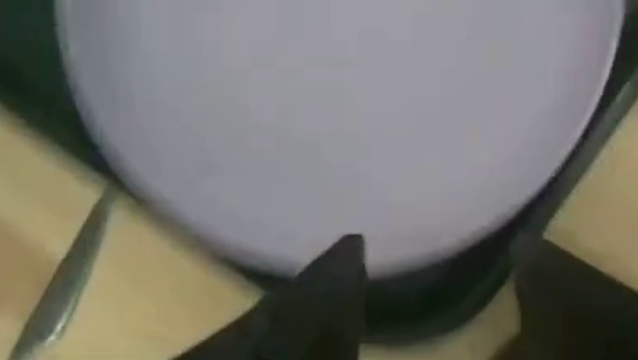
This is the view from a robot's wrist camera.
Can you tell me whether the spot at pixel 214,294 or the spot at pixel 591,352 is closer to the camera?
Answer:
Closer: the spot at pixel 591,352
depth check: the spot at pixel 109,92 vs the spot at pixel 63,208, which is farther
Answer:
The spot at pixel 63,208 is further away.
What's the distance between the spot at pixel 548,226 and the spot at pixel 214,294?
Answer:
Just about 18.0 centimetres.
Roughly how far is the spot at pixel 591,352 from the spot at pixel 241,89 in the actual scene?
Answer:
Roughly 24.0 centimetres in a straight line.
